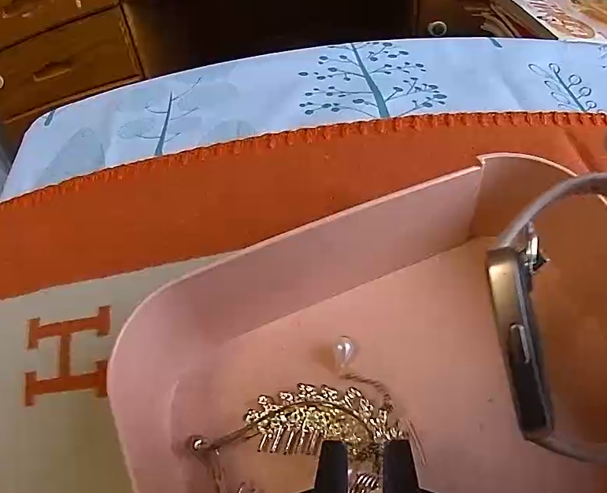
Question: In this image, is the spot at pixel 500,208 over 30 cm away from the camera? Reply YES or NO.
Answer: NO

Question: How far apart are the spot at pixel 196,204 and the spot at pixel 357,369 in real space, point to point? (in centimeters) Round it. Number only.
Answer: 12

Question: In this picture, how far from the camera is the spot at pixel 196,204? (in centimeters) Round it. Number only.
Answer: 23

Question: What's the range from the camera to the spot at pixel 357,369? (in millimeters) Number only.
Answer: 171

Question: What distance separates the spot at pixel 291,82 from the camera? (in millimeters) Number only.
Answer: 294

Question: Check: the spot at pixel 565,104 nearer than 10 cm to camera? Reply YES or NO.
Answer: NO

